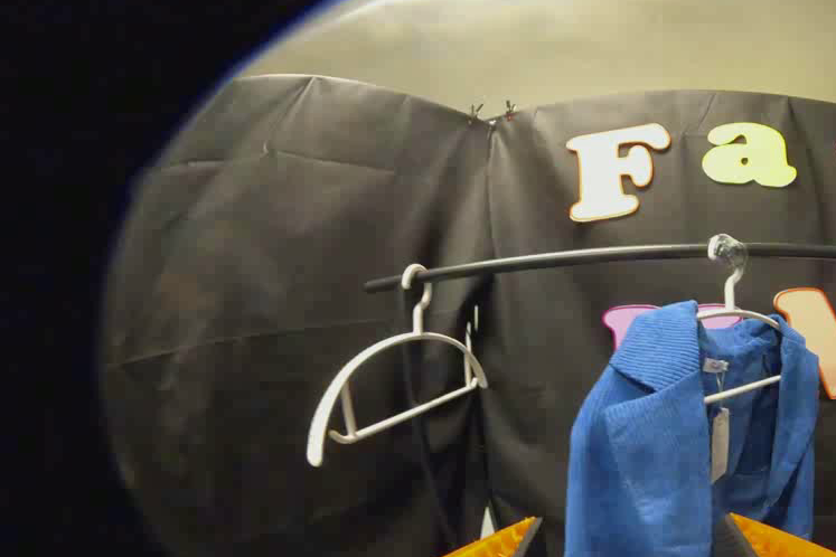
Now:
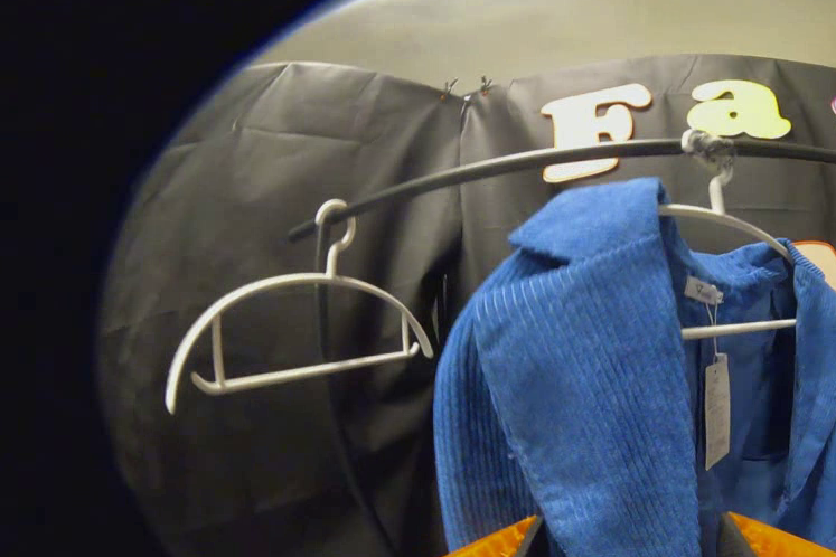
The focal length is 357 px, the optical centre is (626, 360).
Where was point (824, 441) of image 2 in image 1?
[795, 464]
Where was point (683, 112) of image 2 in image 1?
[698, 155]
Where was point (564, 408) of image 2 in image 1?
[653, 464]
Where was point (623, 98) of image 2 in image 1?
[644, 139]
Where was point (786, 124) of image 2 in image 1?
[792, 172]
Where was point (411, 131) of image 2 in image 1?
[443, 160]
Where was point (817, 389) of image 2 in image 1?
[792, 427]
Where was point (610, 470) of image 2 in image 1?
[672, 490]
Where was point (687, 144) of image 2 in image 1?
[712, 252]
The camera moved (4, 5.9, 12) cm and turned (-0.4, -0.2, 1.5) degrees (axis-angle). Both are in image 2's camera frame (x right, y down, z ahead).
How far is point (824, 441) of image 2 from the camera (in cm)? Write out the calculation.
Match in image 1: (795, 464)
Lens distortion: too large to triangulate
Depth by eye ≈ 29.3 cm
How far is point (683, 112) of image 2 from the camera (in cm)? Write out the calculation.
Match in image 1: (698, 155)
Lens distortion: too large to triangulate
Depth by eye ≈ 64.1 cm
